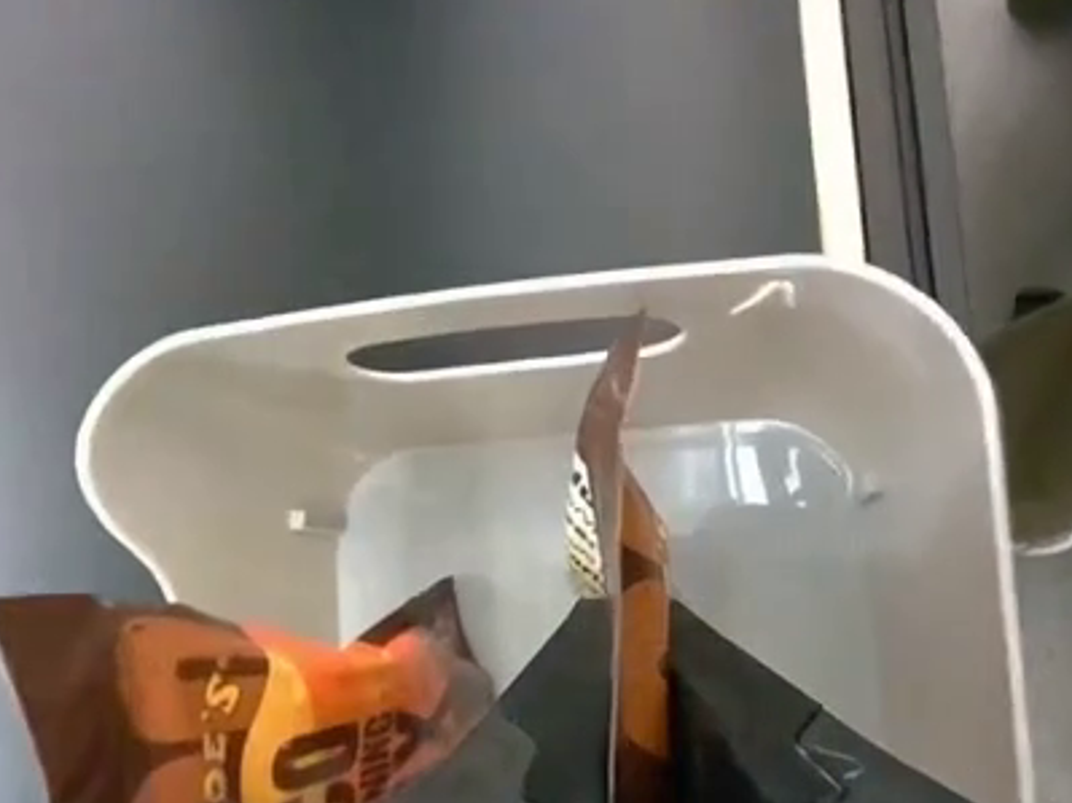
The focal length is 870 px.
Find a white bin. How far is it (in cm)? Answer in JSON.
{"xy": [307, 484], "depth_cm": 19.0}
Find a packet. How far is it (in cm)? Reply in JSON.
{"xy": [200, 715], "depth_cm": 10.3}
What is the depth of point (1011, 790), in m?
0.104
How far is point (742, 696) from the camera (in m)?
0.077
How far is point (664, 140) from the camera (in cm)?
19.9
